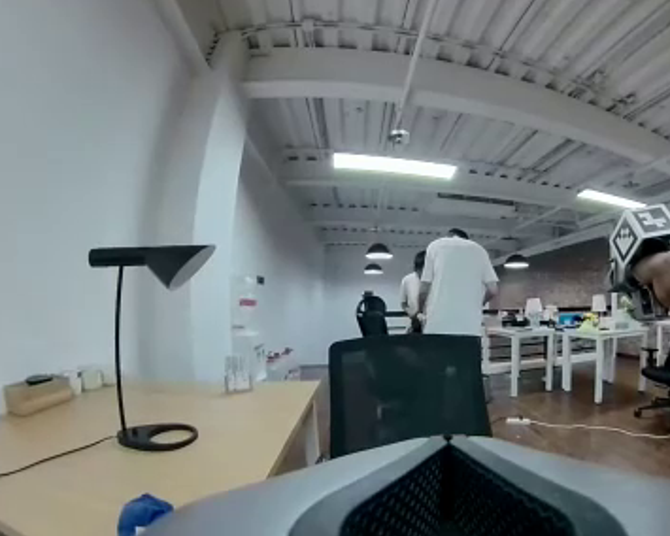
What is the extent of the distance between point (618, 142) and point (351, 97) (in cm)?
245.5

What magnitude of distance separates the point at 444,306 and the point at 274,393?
3.814 feet

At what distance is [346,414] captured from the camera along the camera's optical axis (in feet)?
2.57

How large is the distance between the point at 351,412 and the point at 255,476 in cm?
36.4

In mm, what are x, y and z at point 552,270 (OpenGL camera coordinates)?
(4293, 36, -4618)

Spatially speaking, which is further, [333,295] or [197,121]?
[333,295]

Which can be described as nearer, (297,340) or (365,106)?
(365,106)

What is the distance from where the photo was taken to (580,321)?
8.394ft

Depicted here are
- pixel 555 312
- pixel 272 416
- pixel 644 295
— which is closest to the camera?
pixel 644 295

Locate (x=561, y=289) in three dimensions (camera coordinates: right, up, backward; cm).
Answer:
(434.2, -34.7, -435.9)

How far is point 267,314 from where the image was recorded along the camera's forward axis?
3538mm

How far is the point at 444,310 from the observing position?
1.71m

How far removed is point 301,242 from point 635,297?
5.03 metres

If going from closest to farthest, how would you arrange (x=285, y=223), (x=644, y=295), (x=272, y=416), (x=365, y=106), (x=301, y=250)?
(x=644, y=295) < (x=272, y=416) < (x=365, y=106) < (x=285, y=223) < (x=301, y=250)

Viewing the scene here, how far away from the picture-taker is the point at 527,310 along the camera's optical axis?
275.4 centimetres

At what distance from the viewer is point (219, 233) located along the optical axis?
198.6 centimetres

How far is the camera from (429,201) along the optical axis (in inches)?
166.19

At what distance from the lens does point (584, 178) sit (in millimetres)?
3054

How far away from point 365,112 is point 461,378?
275.4 cm

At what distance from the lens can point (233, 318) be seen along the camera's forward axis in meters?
2.41

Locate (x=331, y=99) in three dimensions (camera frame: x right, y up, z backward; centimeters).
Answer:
(-11.6, 159.1, -262.8)

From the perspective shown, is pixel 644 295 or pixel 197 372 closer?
pixel 644 295

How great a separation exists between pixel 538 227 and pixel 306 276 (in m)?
4.55
